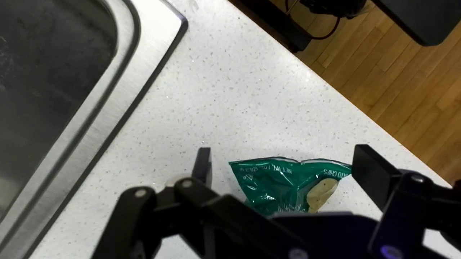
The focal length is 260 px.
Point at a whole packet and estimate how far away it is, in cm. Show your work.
Position in the image: (285, 184)
Edge pixels: (241, 188), (338, 181)
Apparent size = √((338 − 241)² + (188 − 181)²) = 97 px
True size ≈ 9.8 cm
Distance = focal length × true size ÷ apparent size = 260 × 9.8 ÷ 97 = 26.3 cm
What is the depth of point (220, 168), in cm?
31.6
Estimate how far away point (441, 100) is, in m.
1.23
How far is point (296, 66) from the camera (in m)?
0.30
